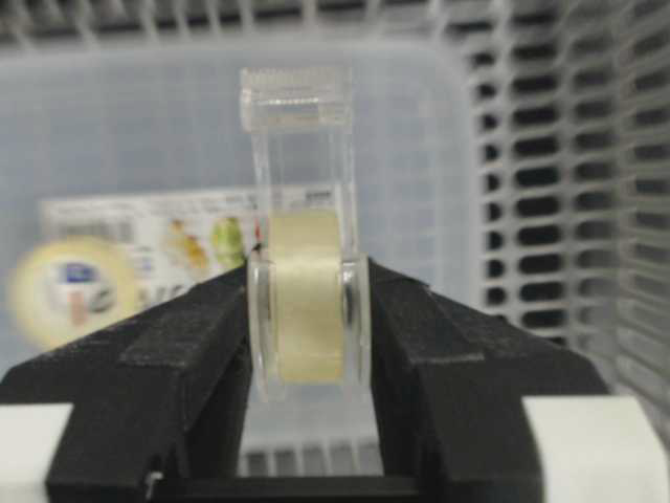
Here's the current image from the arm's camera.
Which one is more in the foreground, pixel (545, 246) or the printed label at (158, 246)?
The printed label at (158, 246)
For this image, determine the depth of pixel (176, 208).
24.7 cm
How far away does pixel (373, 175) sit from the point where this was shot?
25.2 cm
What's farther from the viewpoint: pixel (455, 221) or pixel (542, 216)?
Pixel (542, 216)
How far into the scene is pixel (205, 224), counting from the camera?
24.8 cm
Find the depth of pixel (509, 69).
31.1 cm
